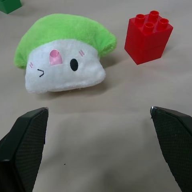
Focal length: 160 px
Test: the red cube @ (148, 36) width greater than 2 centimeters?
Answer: Yes.
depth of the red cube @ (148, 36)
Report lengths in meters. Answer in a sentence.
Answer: The distance from the camera to the red cube @ (148, 36) is 0.151 meters.
